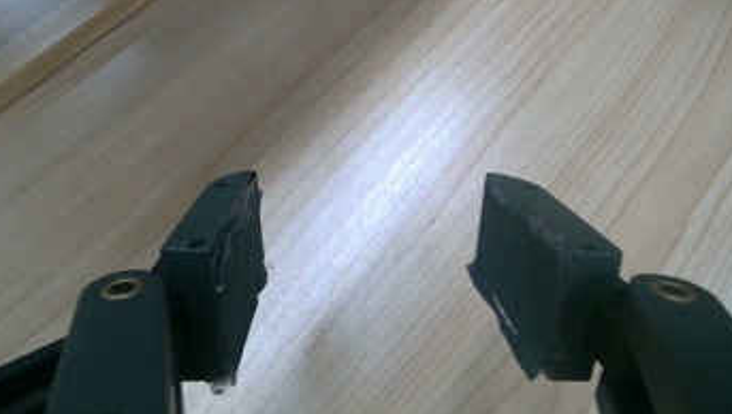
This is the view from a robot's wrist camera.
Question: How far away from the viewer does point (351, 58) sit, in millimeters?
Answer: Approximately 190 millimeters

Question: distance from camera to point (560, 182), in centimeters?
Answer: Approximately 16.3 centimeters

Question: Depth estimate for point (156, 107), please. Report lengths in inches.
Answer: Approximately 7.1 inches

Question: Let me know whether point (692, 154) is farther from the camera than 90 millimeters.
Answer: Yes

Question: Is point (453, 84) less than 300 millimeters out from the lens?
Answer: Yes

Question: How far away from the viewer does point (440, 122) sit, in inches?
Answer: Approximately 6.9 inches

